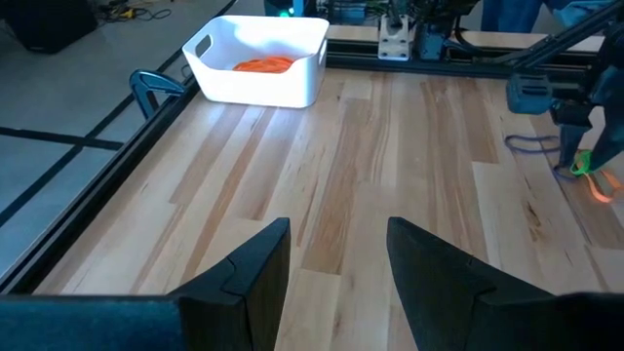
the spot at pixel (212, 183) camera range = 37 cm
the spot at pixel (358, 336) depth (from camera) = 25 cm
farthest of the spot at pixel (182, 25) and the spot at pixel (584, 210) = The spot at pixel (182, 25)
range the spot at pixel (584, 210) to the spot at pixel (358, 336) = 27 cm
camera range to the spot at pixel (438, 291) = 7 cm
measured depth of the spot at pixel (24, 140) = 186 cm
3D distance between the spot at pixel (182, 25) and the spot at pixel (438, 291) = 352 cm
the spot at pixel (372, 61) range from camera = 53 cm
